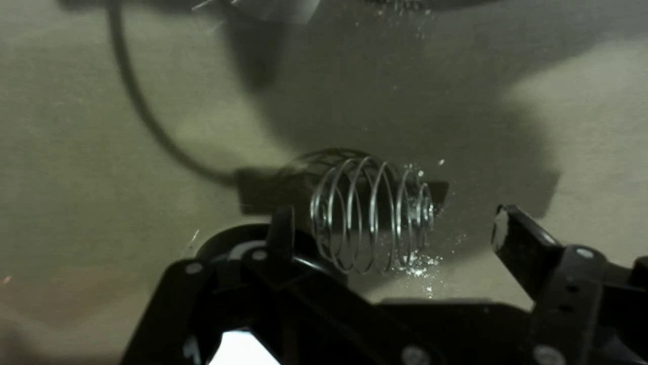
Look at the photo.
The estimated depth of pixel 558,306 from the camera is 3.4 in.
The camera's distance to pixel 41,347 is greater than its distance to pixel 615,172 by 3.4 in.
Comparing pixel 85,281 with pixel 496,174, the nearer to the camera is pixel 496,174.
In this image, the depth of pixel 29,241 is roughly 8.4 in.
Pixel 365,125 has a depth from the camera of 6.8 in.
